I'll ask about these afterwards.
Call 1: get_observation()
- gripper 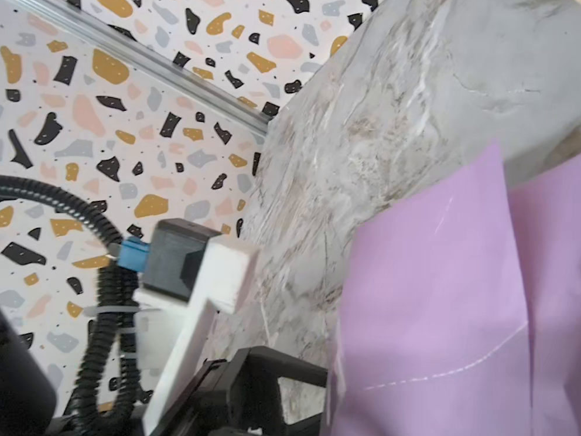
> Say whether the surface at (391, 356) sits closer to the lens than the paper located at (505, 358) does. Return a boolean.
False
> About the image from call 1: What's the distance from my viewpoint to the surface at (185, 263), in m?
0.181 m.
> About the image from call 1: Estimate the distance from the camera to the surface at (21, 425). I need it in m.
0.174 m.
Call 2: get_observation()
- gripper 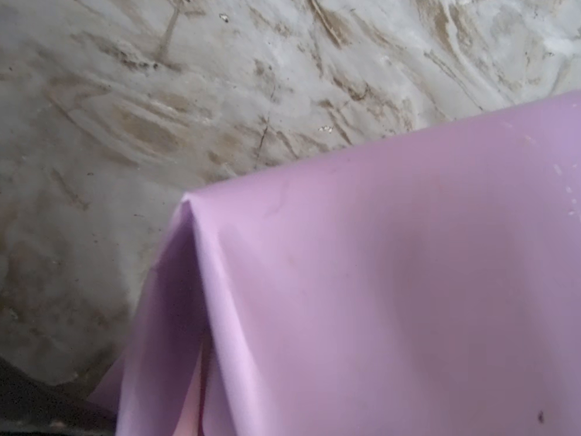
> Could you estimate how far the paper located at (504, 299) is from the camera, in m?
0.097 m.
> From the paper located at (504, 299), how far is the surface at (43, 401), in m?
0.128 m.
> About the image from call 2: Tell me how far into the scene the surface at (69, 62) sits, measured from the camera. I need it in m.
0.171 m.
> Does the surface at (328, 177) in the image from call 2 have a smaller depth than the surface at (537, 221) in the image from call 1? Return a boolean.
True
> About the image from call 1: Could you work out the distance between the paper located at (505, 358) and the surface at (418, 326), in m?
0.045 m.
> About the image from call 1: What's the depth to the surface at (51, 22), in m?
0.769 m.
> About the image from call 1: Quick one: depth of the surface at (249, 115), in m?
0.885 m.
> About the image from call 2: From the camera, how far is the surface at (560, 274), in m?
0.102 m.
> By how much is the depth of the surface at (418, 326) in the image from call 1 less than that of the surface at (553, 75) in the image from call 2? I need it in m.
0.056 m.
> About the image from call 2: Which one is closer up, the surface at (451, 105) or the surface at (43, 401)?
The surface at (43, 401).
